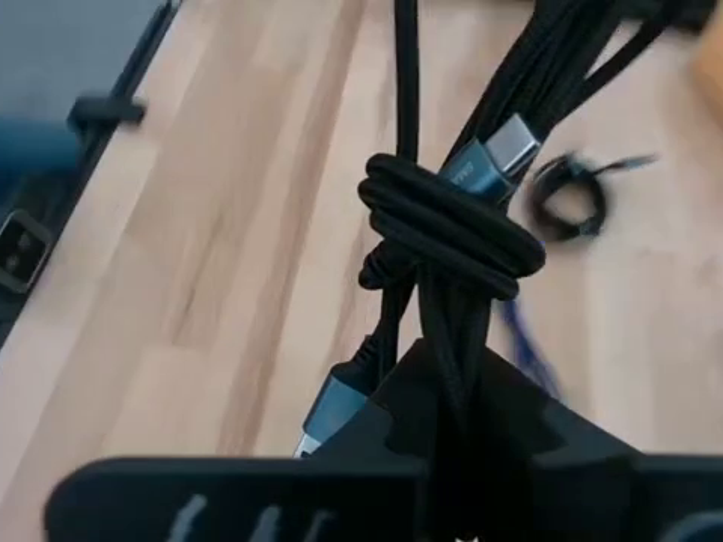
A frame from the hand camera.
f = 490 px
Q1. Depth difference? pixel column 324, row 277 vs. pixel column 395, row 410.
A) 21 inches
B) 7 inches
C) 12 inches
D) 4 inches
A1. C

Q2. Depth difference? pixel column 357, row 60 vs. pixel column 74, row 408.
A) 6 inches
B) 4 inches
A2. A

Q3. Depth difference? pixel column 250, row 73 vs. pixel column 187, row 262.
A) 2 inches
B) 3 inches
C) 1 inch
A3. B

